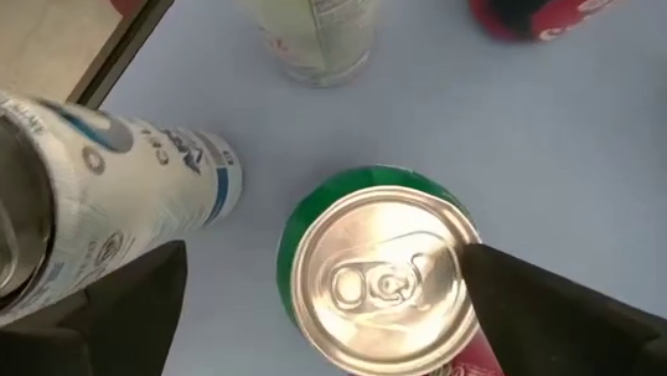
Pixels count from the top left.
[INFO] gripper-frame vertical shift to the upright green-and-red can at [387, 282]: 0.8 cm down
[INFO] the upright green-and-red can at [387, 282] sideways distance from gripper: 1.4 cm to the right
